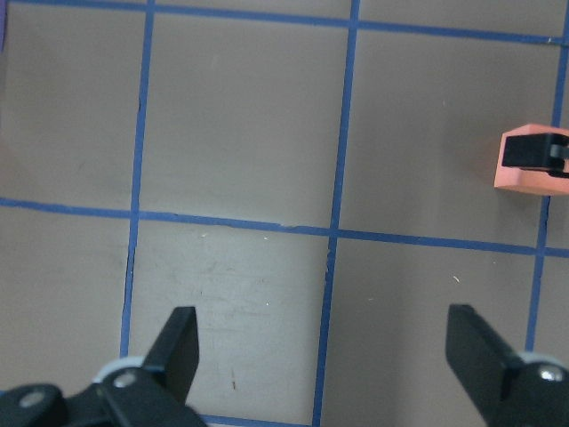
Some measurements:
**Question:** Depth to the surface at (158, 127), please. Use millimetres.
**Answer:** Approx. 494 mm.

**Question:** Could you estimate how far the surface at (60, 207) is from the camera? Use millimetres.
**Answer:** Approx. 502 mm.

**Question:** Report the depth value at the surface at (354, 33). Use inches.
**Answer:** Approx. 18.9 in.

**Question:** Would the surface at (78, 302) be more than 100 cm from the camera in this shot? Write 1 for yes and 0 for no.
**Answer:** 0

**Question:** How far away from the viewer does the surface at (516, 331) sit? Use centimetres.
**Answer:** Approx. 48.5 cm.

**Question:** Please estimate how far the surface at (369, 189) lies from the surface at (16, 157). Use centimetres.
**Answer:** Approx. 42.6 cm.

